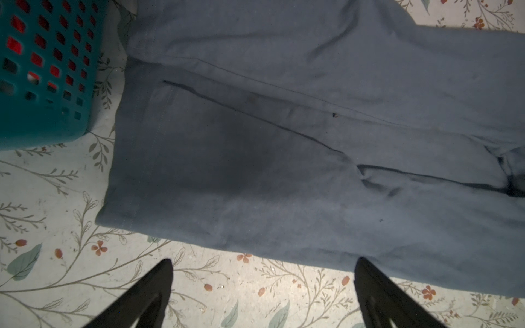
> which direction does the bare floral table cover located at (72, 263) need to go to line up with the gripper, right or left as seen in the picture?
right
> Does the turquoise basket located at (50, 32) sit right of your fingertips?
no
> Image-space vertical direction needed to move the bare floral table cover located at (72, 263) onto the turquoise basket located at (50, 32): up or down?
up
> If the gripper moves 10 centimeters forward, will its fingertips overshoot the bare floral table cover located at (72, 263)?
yes
